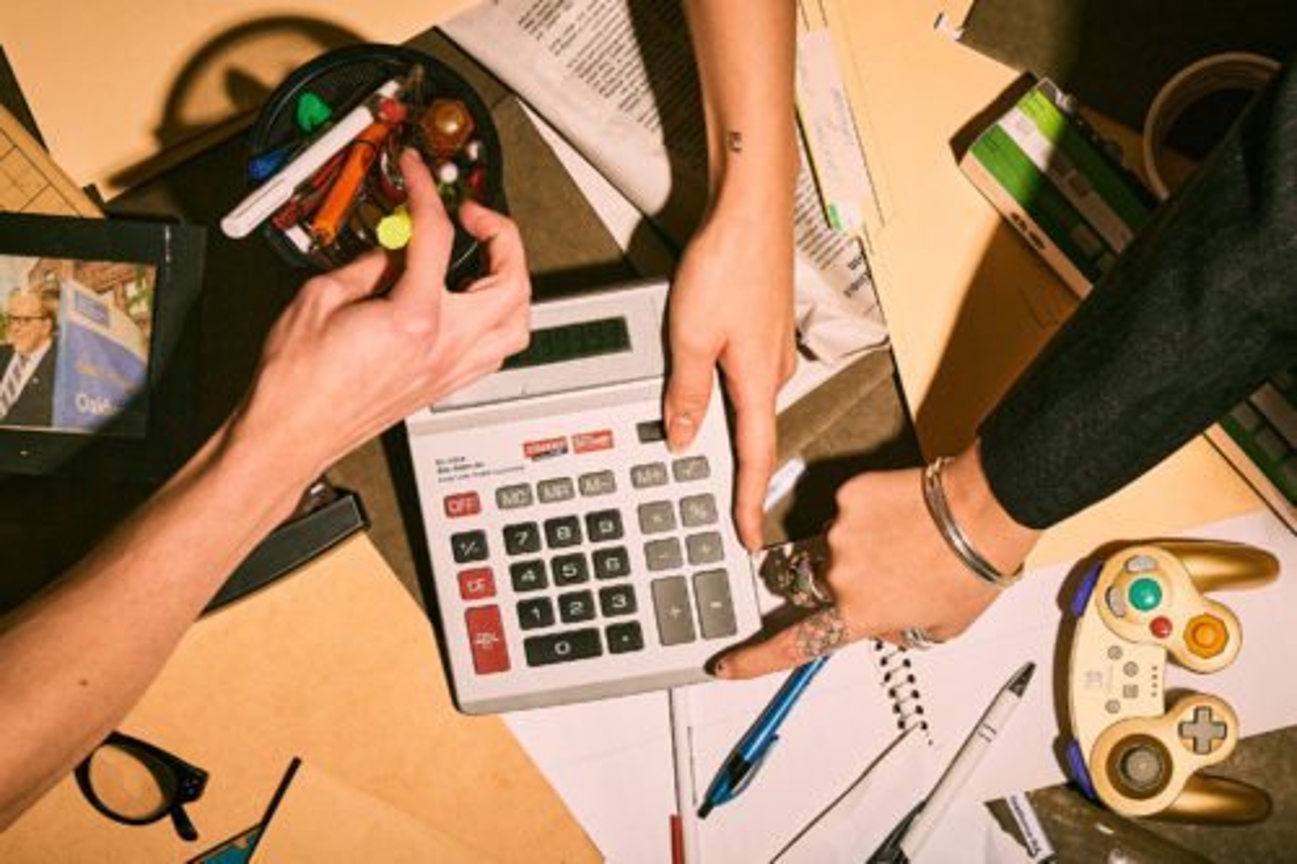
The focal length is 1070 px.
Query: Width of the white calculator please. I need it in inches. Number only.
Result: 5.8
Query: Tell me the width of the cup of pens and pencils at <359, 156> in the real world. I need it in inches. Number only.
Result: 4.7
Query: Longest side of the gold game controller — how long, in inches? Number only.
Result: 5.6
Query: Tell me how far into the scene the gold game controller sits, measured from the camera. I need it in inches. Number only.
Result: 21.9
